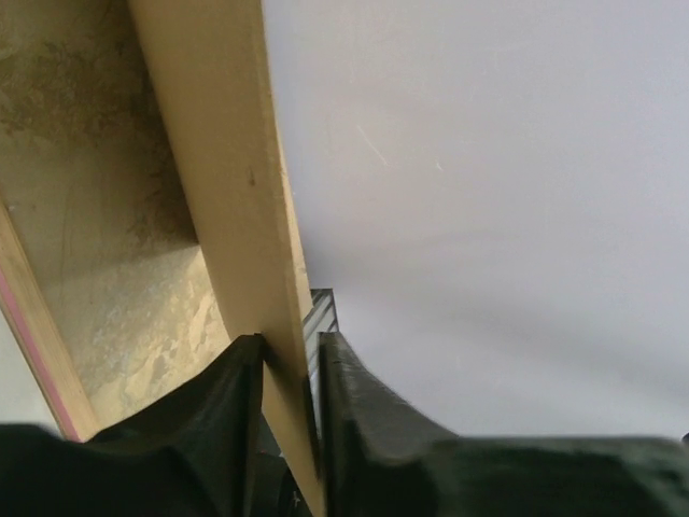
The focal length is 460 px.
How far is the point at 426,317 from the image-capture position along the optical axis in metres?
0.618

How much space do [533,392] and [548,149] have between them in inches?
12.26

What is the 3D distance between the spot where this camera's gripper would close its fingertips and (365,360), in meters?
0.553

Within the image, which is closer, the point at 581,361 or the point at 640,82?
the point at 640,82

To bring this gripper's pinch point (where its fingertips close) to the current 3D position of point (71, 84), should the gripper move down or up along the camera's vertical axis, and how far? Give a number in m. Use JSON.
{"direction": "up", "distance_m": 0.134}

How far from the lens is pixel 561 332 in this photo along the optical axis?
0.561 meters

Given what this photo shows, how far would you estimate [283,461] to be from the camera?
402mm

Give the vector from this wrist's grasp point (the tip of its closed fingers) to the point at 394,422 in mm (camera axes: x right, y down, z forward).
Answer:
(25, 1, -69)

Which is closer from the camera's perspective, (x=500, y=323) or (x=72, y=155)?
(x=72, y=155)

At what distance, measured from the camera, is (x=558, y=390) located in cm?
59.4

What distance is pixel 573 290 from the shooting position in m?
0.536

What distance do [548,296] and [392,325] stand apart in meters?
0.201

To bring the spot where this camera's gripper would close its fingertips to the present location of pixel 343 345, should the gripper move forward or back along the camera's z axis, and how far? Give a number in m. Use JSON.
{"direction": "back", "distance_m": 0.020}

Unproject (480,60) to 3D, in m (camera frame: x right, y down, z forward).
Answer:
(0.136, -0.198, 0.473)

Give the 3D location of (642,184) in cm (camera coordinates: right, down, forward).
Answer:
(29.2, -7.2, 47.1)

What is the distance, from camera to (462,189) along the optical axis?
1.748 feet

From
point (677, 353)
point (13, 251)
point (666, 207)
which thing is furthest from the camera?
point (677, 353)

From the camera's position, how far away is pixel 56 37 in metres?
0.266

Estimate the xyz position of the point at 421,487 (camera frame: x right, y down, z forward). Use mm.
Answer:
(5, 15, 31)

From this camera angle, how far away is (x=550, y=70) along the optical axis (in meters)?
0.457

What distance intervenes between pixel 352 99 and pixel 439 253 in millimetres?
210

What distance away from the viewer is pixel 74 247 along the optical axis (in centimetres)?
27.6

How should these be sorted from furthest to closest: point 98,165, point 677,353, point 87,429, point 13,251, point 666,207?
point 677,353, point 666,207, point 98,165, point 87,429, point 13,251

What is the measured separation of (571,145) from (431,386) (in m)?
0.360

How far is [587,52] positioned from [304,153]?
31.5 cm

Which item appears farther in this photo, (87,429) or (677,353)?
(677,353)

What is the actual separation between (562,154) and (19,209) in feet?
1.554
